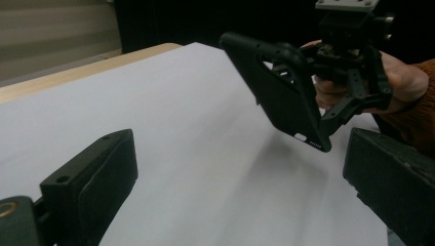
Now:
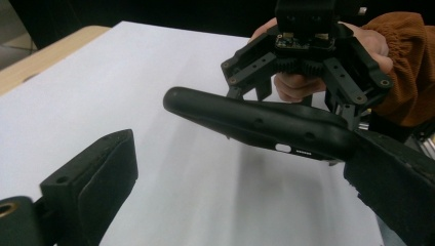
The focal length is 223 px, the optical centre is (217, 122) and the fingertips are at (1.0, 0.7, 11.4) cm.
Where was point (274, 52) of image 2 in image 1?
[314, 58]
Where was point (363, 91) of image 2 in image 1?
[369, 94]
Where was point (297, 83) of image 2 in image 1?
[327, 88]
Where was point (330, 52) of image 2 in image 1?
[355, 65]
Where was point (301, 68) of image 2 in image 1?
[331, 74]
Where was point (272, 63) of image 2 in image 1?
[310, 64]
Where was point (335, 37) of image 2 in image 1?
[365, 55]
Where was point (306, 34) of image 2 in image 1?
[342, 48]
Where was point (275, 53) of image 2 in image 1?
[315, 59]
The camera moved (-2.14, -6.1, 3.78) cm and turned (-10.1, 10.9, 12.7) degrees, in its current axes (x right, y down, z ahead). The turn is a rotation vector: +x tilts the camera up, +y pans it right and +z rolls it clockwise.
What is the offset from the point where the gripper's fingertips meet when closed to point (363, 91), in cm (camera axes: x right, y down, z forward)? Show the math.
In image 1: (369, 94)
Lens distortion: small
Corrected for the turn = (369, 94) rotated by (10.1, -10.9, -12.7) degrees = (306, 31)
Disparity in y = 31 - 91 = -60 px
Pixels from centre = 31 - 122 = -91 px
Depth = (focal length × move down - pixels from centre × move ahead) / disparity = (223 × (-6.1) - (-91) × 3.78) / (-60) = (-1360.3 - (-343.98)) / (-60) = -1016.32 / (-60) = 16.9 cm
Right of the camera = (x - centre x) × depth / focal length = (363 - 217) × 16.9 / 223 = 11.1 cm
Down from the camera = (y - centre y) × depth / focal length = (91 - 122) × 16.9 / 223 = -2.3 cm
From the fingertips = (right, down, depth) - fingertips = (11.1, -2.3, 16.9) - (1.0, 0.7, 11.4) = (10.1, -3.0, 5.5) cm
Between the fingers? no
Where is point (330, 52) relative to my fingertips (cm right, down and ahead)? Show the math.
In image 1: (355, 65)
Lens distortion: small
Corrected for the turn = (355, 65) rotated by (10.1, -10.9, -12.7) degrees = (290, 4)
Disparity in y = 4 - 52 = -48 px
Pixels from centre = 4 - 122 = -118 px
Depth = (focal length × move down - pixels from centre × move ahead) / disparity = (223 × (-6.1) - (-118) × 3.78) / (-48) = (-1360.3 - (-446.04)) / (-48) = -914.26 / (-48) = 19.0 cm
Right of the camera = (x - centre x) × depth / focal length = (330 - 217) × 19.0 / 223 = 9.6 cm
Down from the camera = (y - centre y) × depth / focal length = (52 - 122) × 19.0 / 223 = -6.0 cm
From the fingertips = (right, down, depth) - fingertips = (9.6, -6.0, 19.0) - (1.0, 0.7, 11.4) = (8.6, -6.7, 7.6) cm
Between the fingers? no
